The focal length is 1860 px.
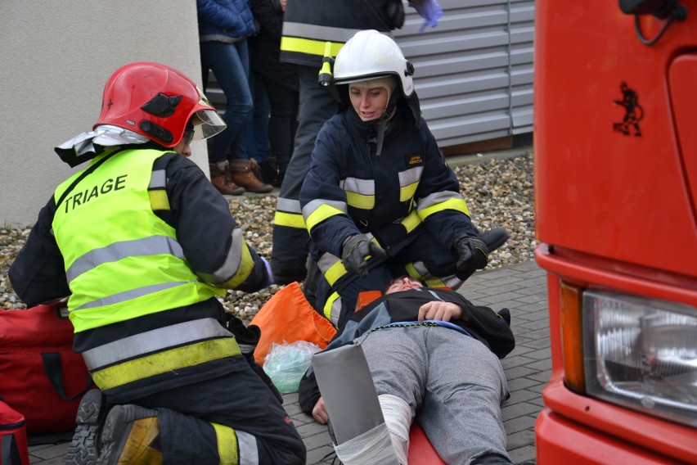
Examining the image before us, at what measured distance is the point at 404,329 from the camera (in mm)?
7609

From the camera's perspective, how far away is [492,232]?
8.90 meters

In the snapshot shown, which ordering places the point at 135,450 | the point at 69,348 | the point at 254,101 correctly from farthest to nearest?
the point at 254,101, the point at 69,348, the point at 135,450

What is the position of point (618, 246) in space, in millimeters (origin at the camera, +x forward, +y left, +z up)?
(3191, -465, -25)

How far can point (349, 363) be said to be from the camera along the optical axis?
17.3ft

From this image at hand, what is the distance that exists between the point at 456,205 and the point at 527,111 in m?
10.2

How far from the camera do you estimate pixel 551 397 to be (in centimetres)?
361

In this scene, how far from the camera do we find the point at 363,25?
1082 centimetres

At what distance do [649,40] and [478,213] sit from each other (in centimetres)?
1177

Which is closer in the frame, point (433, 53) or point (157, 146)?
point (157, 146)

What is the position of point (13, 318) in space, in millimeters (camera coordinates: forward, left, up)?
(7370, 1330, -343)

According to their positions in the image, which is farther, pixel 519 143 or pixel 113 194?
pixel 519 143

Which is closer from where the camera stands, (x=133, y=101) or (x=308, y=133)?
(x=133, y=101)

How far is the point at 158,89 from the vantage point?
645 centimetres

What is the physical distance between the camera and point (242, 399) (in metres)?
6.14

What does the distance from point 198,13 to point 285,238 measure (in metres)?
4.21

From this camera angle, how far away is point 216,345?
608cm

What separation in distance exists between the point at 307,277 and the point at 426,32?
8.22 metres

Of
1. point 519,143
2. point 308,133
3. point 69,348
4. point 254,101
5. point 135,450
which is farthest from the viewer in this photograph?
point 519,143

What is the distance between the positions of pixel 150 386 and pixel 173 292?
0.31 metres

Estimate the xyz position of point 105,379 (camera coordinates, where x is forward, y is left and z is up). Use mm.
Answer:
(5967, 782, -472)

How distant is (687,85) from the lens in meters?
2.92

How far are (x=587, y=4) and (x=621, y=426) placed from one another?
74cm
